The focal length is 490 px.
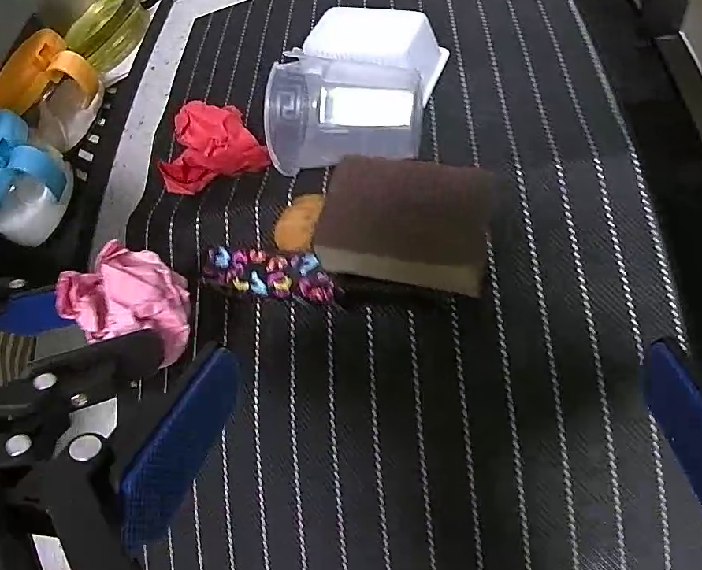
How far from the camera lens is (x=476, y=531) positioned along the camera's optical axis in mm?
185

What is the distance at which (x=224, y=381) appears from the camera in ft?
0.366

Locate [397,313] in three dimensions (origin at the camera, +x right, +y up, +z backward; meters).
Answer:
(0.022, -0.014, -0.228)

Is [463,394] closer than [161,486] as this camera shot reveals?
No

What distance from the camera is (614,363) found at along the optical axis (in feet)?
0.609

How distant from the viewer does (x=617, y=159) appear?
211 mm

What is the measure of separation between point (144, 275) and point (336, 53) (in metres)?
0.159

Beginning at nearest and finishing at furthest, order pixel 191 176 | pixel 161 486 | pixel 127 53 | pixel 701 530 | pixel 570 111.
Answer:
pixel 161 486
pixel 701 530
pixel 570 111
pixel 191 176
pixel 127 53

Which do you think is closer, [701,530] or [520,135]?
[701,530]

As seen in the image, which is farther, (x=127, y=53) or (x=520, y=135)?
(x=127, y=53)

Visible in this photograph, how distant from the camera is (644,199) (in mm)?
200

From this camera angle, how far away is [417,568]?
188mm

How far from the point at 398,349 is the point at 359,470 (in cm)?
5.9

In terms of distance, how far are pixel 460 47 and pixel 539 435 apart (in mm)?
224

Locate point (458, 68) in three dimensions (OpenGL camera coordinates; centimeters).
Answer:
(6.1, 12.7, -26.1)

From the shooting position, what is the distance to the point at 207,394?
0.104 meters

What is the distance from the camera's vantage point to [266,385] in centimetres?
23.8

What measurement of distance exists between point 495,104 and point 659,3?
0.112 metres

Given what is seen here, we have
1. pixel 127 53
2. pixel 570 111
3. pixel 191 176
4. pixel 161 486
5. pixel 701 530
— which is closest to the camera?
pixel 161 486

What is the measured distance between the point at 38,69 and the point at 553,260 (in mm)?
376

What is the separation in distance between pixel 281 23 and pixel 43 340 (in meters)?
0.296

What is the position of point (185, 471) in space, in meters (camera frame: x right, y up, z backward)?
(-0.035, -0.039, -0.092)

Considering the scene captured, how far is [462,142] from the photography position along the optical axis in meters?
0.244
